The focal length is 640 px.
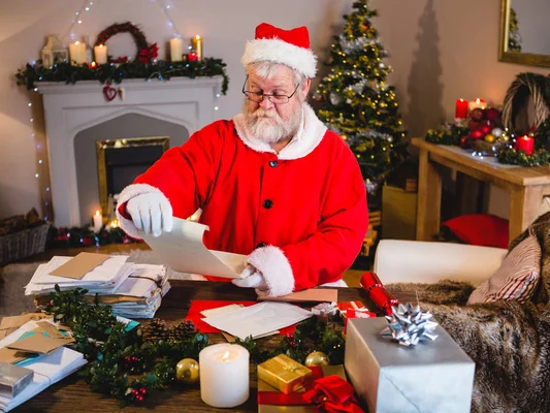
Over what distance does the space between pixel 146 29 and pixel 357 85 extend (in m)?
1.72

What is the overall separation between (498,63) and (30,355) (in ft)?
11.5

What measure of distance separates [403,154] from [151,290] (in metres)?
3.39

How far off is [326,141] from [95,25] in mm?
3232

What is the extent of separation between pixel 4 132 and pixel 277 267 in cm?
379

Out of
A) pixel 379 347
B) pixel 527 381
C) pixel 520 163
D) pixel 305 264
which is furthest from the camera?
pixel 520 163

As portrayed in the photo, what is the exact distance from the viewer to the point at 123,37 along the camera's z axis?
4918 millimetres

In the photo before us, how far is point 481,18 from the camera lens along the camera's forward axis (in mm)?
4235

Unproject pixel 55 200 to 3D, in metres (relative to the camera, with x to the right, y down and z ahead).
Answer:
(-1.69, -0.04, 4.90)

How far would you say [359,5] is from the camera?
4585 millimetres

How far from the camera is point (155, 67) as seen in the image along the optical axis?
4716 millimetres

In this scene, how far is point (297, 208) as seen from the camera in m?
2.16

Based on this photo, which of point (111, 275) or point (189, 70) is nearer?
point (111, 275)

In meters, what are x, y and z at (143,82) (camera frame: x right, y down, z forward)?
(-0.98, -0.93, 4.76)

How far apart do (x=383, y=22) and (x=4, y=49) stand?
9.89 ft

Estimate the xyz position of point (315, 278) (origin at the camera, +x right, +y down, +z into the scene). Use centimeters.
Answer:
(12, 21, 192)

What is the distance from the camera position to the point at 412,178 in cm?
452

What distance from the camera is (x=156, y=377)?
1.34m

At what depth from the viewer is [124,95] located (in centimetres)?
478

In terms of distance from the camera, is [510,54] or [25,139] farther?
[25,139]

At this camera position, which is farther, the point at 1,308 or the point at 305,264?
the point at 1,308

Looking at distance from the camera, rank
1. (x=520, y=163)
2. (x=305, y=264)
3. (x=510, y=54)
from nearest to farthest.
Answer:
(x=305, y=264) < (x=520, y=163) < (x=510, y=54)

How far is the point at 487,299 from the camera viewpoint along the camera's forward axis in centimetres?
208
